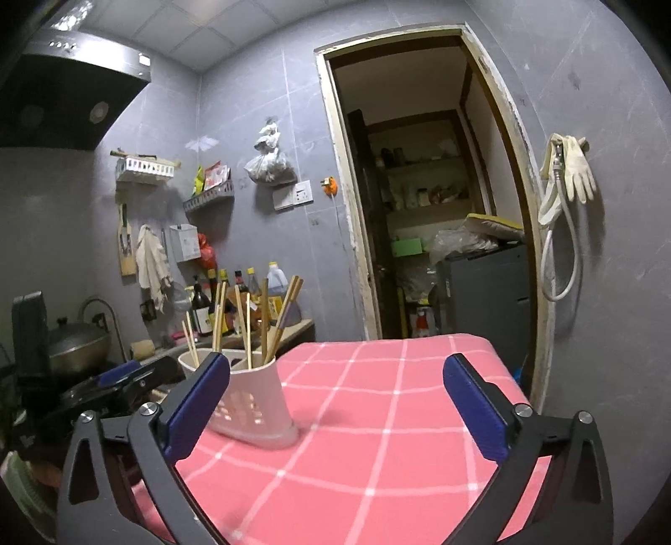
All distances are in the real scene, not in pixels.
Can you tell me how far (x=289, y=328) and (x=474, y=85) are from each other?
186.8 centimetres

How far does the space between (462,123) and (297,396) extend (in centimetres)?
233.7

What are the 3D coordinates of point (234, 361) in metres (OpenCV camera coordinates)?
(-0.160, 0.132, 0.384)

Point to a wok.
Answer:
[75, 343]

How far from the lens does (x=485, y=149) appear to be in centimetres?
148.9

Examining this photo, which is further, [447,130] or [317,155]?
[447,130]

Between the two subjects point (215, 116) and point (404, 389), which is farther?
point (215, 116)

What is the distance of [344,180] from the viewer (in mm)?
936

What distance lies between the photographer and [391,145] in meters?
2.053

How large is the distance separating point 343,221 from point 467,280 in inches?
27.41

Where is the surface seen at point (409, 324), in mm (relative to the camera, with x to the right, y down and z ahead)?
(641, 375, 2080)

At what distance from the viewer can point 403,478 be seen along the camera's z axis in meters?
0.209

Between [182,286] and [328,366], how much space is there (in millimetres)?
850

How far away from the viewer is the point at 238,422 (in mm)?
304

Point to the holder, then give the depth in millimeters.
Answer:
(251, 402), 294 millimeters

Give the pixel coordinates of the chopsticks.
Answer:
[248,323]

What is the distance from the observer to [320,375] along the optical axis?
0.490m

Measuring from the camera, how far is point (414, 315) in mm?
2091

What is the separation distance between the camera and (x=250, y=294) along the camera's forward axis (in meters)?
1.106

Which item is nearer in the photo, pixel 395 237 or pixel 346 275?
pixel 346 275
